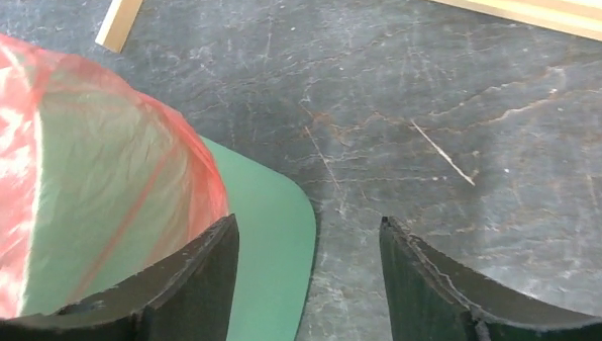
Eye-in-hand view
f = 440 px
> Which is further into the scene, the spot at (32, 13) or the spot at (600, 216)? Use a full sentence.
Comparing how far the spot at (32, 13) and the spot at (600, 216) are from the camera, the farther is the spot at (32, 13).
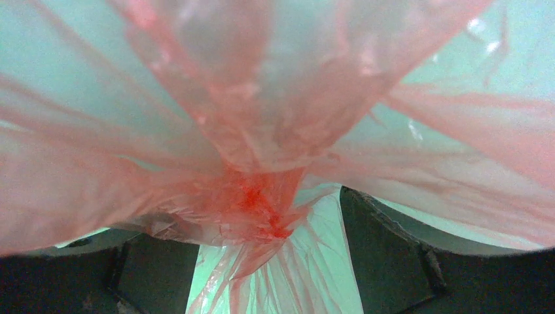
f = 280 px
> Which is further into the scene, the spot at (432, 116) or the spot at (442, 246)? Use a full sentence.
Comparing how far the spot at (432, 116) and the spot at (442, 246) are from the camera, the farther is the spot at (432, 116).
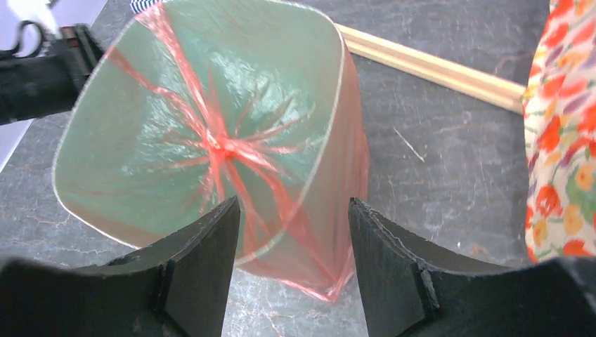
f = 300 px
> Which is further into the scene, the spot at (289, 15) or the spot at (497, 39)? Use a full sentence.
Comparing how far the spot at (289, 15) and the spot at (497, 39) are from the camera, the farther is the spot at (497, 39).
